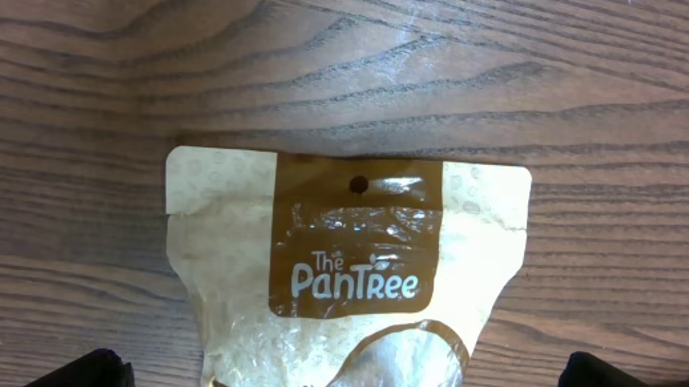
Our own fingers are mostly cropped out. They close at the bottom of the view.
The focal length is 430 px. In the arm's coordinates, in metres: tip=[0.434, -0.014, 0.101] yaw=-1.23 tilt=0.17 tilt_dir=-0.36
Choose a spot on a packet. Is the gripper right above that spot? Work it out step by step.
Packet: pixel (346, 257)
Where the gripper would land: (307, 243)
Error right in the picture ≈ 0.015 m
Error up in the picture ≈ -0.006 m
Picture right, in the arm's axes = (cos(yaw), sin(yaw)) = (cos(-1.23), sin(-1.23)) = (0.334, -0.942)
Picture up, in the arm's axes = (-sin(yaw), cos(yaw)) = (0.942, 0.334)
Move = error right * picture right + error up * picture up = 0.015 * (0.334, -0.942) + (-0.006) * (0.942, 0.334) = (-0.001, -0.016) m
Goal = tip + move = (0.434, -0.014) + (-0.001, -0.016) = (0.433, -0.030) m
Length of the move = sqrt((-0.001)^2 + (-0.016)^2) = 0.016 m
Lined up (within 0.02 m)? 0.016 < 0.02, so yes
